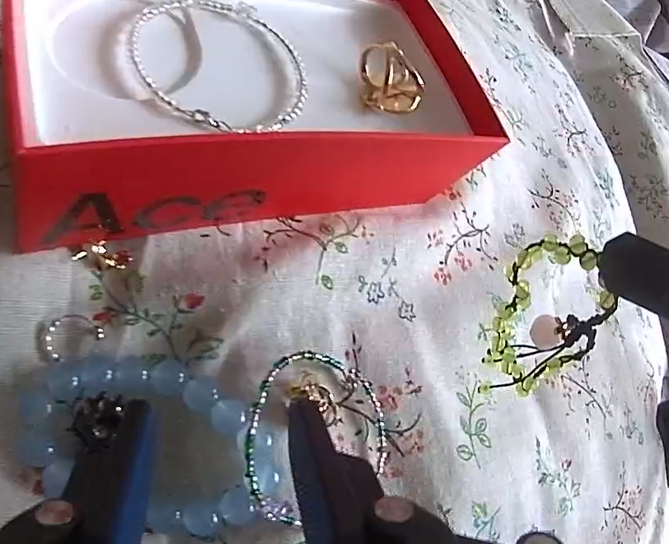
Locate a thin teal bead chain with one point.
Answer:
(270, 430)

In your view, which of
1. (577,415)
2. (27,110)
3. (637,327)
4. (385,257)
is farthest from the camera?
(637,327)

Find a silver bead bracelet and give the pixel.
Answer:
(217,68)

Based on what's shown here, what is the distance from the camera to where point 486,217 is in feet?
0.871

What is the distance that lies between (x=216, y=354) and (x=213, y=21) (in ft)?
0.383

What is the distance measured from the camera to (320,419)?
0.356 feet

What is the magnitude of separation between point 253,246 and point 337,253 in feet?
0.105

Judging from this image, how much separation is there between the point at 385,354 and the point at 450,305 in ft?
0.157

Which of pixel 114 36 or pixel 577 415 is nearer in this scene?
pixel 114 36

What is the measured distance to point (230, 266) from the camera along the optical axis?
16.8cm

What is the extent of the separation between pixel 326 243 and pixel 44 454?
121 millimetres

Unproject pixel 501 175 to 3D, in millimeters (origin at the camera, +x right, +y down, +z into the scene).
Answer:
(100, -56, 286)

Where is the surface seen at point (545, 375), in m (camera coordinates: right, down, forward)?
(0.074, 0.034, 0.161)

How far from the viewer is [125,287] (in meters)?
0.152

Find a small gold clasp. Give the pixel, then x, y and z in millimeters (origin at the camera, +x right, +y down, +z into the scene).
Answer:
(100, 258), at (-75, -5, 151)

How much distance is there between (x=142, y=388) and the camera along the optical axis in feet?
0.468

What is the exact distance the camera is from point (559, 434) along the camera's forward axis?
24.3cm

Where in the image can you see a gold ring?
[390,80]

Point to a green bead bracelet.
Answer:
(538, 314)

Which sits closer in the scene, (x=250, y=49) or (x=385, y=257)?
(x=250, y=49)

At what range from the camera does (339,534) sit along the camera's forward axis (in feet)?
0.252

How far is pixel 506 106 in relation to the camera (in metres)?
0.336

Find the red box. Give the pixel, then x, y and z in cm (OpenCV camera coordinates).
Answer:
(241, 182), at (-2.7, -2.7, 14.7)
